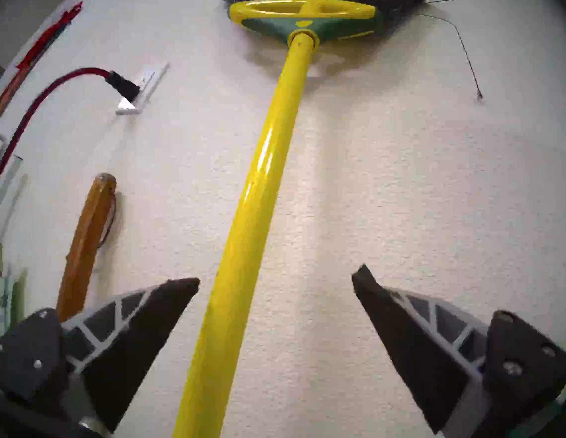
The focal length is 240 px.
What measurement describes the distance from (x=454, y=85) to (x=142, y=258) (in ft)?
1.309

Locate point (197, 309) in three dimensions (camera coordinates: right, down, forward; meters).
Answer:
(-0.082, 0.088, 0.224)

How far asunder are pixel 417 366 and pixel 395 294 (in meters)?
0.025

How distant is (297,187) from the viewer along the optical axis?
0.792ft

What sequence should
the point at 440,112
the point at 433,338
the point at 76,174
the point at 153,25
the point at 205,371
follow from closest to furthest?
1. the point at 433,338
2. the point at 205,371
3. the point at 440,112
4. the point at 76,174
5. the point at 153,25

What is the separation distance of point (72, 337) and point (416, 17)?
1.527 ft

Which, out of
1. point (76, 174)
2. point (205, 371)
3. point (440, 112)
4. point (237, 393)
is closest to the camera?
point (205, 371)

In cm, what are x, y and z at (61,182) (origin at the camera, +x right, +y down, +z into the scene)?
(-37.7, -6.2, 35.2)

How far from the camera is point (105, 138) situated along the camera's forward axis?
0.354 meters

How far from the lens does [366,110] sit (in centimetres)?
25.2

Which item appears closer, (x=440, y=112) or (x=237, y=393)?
(x=237, y=393)

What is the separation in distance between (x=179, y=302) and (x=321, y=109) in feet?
0.814

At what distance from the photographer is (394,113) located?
0.243 metres

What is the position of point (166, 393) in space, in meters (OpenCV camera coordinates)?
(-0.111, 0.168, 0.204)

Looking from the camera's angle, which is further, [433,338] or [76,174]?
[76,174]

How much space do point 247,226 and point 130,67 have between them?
0.497 m

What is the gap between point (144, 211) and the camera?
281 millimetres

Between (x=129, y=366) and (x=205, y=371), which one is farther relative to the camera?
(x=205, y=371)

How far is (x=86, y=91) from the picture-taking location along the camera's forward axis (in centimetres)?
44.3

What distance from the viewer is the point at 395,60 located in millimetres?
266

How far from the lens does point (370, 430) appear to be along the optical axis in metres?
0.160

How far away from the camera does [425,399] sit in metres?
0.063

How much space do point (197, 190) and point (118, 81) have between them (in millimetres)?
262
